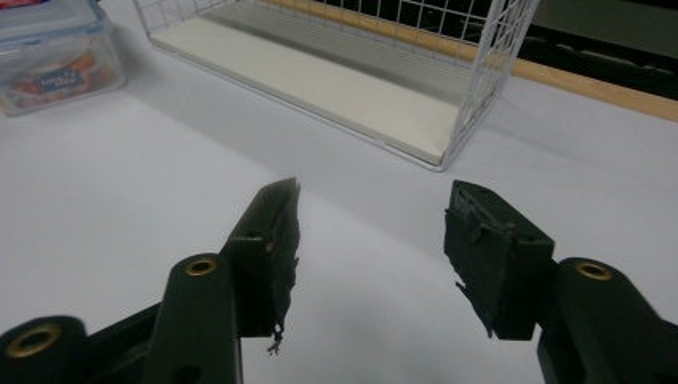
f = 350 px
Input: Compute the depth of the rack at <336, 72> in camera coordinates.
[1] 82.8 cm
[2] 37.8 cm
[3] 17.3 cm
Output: 2
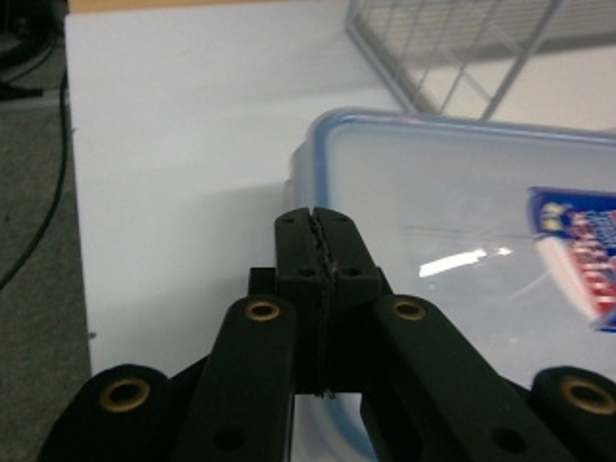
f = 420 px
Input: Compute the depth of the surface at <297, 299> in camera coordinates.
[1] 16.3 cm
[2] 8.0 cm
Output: 2
